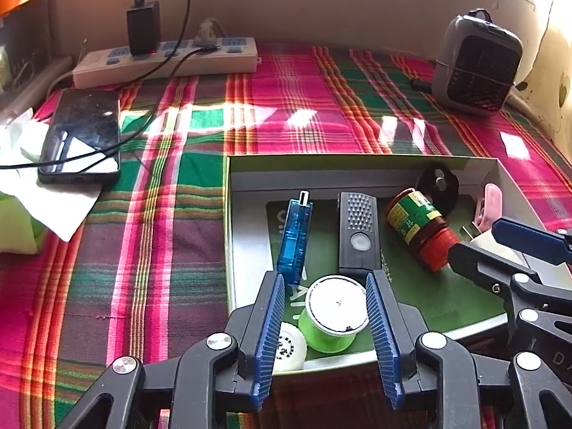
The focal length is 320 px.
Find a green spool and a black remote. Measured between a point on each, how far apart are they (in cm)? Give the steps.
Green spool: at (333, 316), depth ≈ 14.7 cm
Black remote: at (359, 241), depth ≈ 19.5 cm
Gap in the image plane ≈ 3.5 cm
Depth gap = 19.5 - 14.7 = 4.8 cm
Total distance = √(gap in the image plane² + depth gap²) = √(3.5² + 4.8²) = 5.9 cm
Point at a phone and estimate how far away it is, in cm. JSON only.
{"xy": [85, 120], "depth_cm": 24.2}
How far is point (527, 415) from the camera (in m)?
0.046
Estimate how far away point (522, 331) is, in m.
0.095
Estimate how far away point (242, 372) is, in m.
0.072
